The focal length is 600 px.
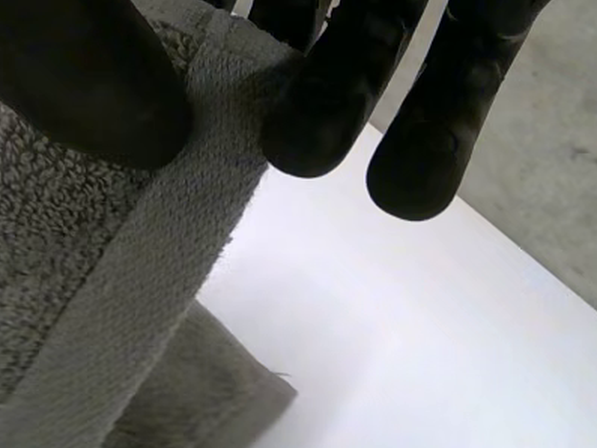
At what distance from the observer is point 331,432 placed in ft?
0.977

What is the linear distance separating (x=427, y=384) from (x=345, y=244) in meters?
0.115

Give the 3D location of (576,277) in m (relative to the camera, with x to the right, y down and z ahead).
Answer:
(0.276, 0.053, 0.628)

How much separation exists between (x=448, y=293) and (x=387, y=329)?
103 mm

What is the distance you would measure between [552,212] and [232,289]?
0.410 m

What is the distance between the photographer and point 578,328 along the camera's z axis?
563 mm

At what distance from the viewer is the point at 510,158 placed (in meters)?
0.624

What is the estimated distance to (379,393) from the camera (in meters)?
0.338

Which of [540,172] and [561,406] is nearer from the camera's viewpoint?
[561,406]

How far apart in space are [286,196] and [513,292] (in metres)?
0.230

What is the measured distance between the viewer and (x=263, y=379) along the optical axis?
29.0cm

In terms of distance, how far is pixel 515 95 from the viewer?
605mm

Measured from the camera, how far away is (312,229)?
1.403 feet

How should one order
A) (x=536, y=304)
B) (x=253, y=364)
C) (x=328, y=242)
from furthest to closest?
(x=536, y=304) → (x=328, y=242) → (x=253, y=364)

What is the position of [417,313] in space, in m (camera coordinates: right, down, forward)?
(0.080, 0.061, 0.419)

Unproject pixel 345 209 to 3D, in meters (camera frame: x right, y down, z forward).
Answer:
(0.036, -0.011, 0.478)

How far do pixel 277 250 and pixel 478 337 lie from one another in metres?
0.167

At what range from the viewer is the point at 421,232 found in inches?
20.74

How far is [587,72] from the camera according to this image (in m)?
0.573

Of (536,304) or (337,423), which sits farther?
(536,304)

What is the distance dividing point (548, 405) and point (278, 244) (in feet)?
0.725

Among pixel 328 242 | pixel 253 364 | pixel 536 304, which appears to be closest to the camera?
pixel 253 364

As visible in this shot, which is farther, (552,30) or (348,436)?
(552,30)
